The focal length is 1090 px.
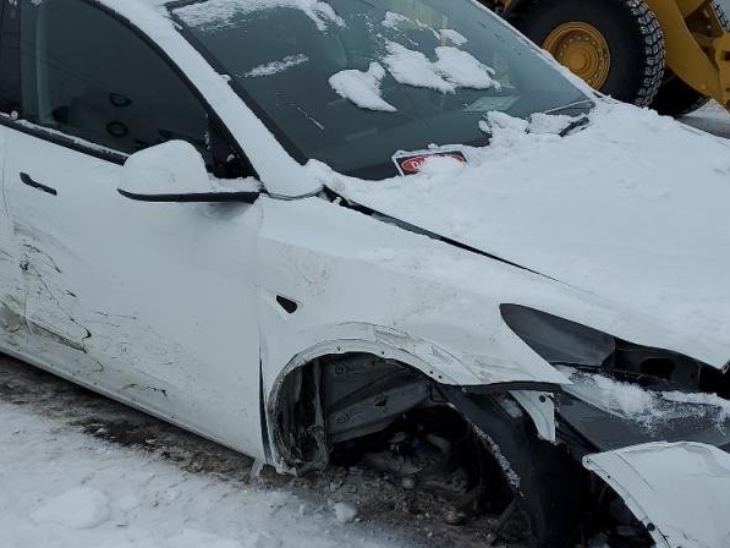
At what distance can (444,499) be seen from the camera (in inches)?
129

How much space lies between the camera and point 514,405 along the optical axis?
2.52 m

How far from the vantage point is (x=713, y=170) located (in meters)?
3.29

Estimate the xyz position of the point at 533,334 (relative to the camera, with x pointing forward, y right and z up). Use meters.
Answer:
(2.49, 0.39, -0.14)

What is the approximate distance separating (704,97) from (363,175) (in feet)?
25.6

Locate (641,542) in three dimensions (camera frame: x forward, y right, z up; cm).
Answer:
(257, 66, -64)

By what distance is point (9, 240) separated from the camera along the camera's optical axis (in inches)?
145

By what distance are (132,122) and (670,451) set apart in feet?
6.33

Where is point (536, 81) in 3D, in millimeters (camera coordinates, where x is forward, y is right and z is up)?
(3886, 610, 683)

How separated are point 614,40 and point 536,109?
547cm

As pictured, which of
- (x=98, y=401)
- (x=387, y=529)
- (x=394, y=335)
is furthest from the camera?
(x=98, y=401)

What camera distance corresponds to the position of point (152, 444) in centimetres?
369

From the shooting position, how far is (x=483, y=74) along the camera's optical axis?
3747mm

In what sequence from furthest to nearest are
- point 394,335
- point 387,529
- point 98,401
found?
point 98,401
point 387,529
point 394,335

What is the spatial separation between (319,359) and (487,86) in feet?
4.10

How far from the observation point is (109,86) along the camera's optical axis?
136 inches

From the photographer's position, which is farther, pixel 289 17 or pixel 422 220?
pixel 289 17

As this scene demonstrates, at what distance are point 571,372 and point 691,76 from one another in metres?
7.18

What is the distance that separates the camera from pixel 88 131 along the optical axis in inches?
137

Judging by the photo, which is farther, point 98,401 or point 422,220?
point 98,401

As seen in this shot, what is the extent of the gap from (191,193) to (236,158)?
198mm

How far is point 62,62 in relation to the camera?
3628 mm
